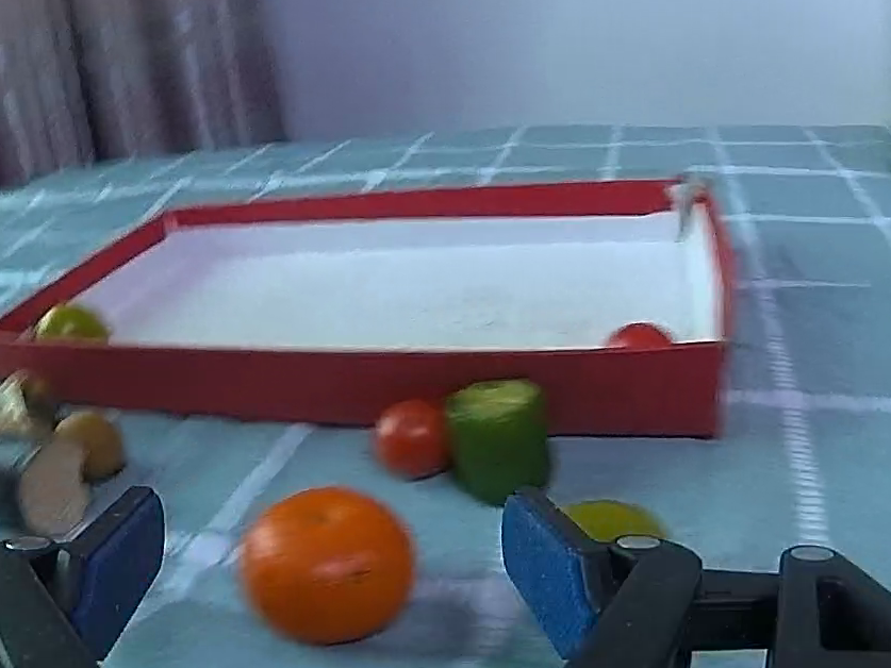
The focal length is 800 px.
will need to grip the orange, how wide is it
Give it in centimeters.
4.5 centimeters.
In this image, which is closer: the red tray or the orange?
The orange.
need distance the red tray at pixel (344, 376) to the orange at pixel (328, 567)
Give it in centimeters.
9.8 centimeters.
